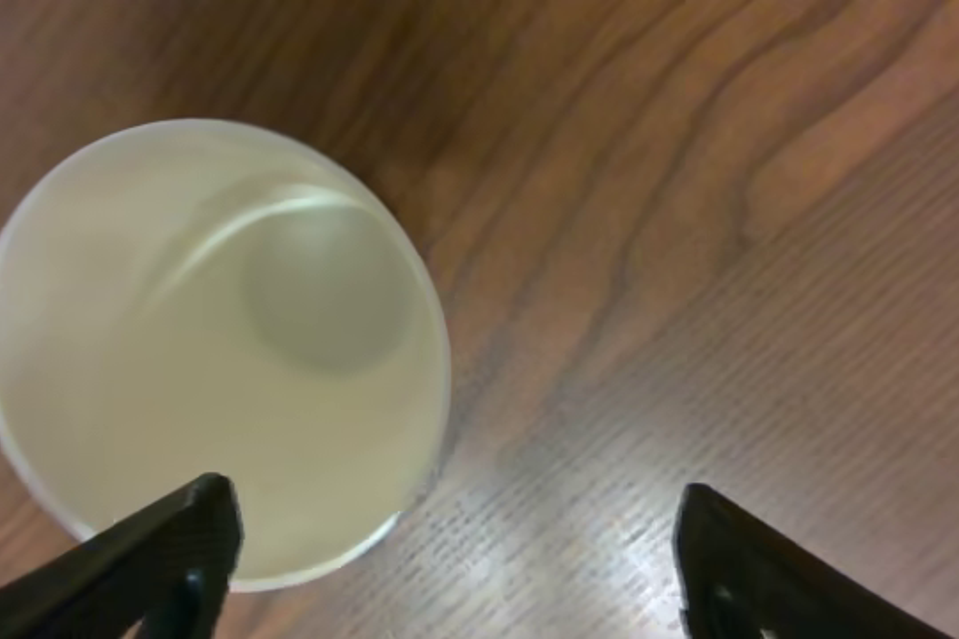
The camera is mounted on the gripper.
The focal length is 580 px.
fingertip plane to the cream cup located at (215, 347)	8.0 cm
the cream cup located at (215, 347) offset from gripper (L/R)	left by 7.0 cm
